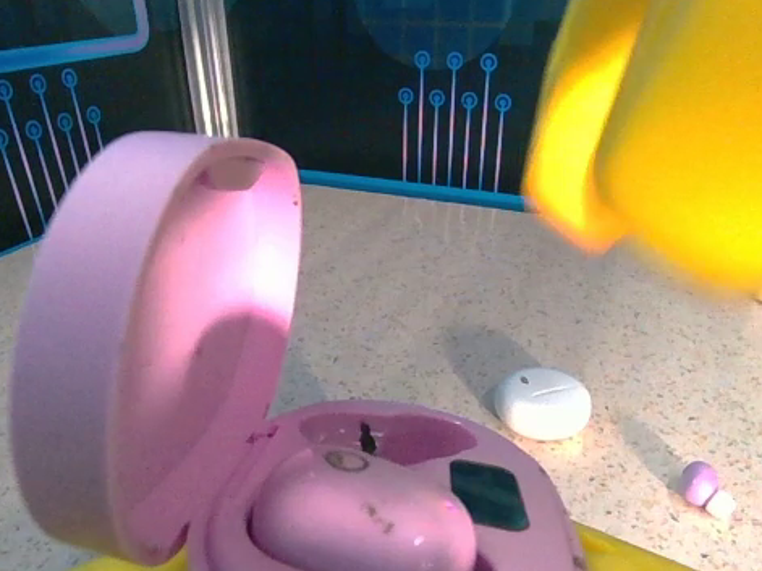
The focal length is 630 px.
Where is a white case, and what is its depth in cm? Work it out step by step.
Location: (544, 403)
Opposite edges: (491, 404), (591, 404)
Size in the image = 591 − 491 = 100 px
True size ≈ 5.1 cm
Depth = focal length × true size ÷ size in the image = 630 × 5.1 ÷ 100 = 32.1 cm
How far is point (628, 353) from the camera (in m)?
0.394
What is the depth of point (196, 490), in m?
0.066
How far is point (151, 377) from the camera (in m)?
0.066
